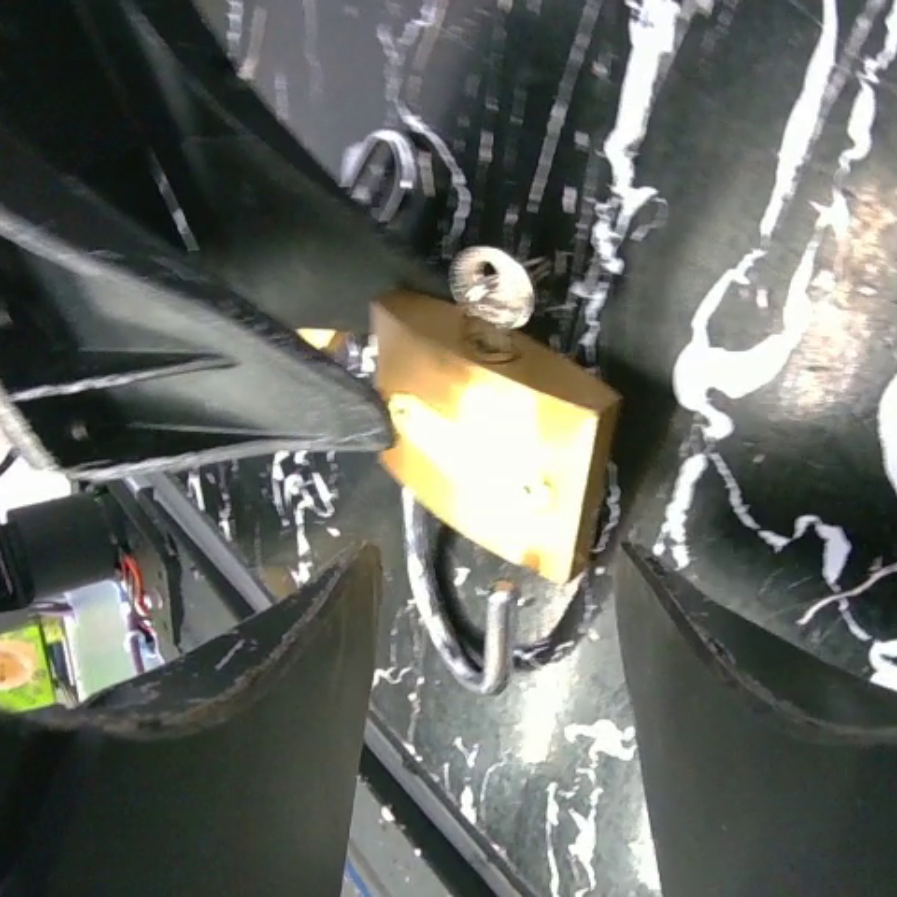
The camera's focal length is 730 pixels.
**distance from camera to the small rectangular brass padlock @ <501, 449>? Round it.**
16 cm

